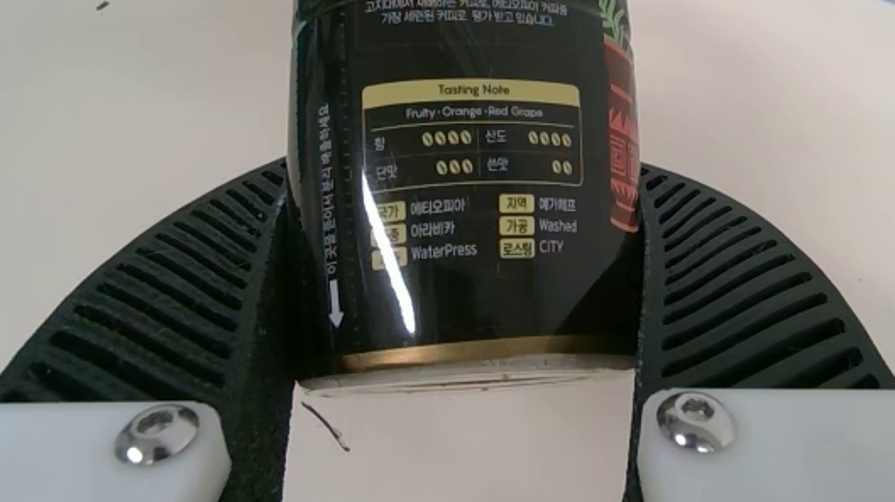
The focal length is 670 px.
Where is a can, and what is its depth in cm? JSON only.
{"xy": [464, 158], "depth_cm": 9.4}
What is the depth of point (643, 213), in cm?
10.6
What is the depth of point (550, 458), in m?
0.21
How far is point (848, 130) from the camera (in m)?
0.29
